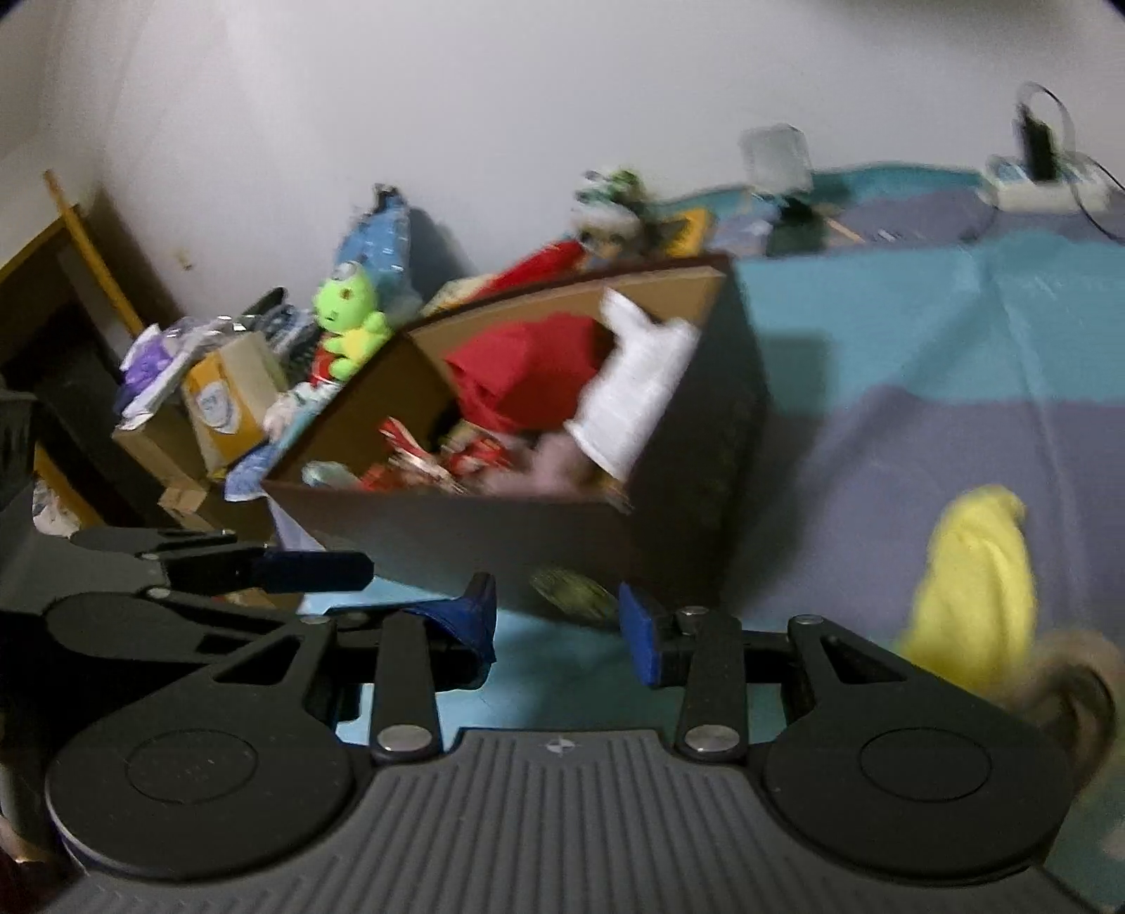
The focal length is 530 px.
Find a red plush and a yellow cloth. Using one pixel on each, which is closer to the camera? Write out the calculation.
Red plush: at (521, 375), depth ≈ 30.3 cm
Yellow cloth: at (970, 630), depth ≈ 13.8 cm
Compare the depths: 13.8 < 30.3
Closer to the camera: yellow cloth
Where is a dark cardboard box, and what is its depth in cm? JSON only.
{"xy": [669, 541], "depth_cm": 19.9}
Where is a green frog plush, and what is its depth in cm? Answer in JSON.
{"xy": [345, 303], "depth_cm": 71.4}
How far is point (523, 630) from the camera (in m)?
0.278
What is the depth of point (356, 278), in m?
0.712
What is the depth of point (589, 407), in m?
0.306
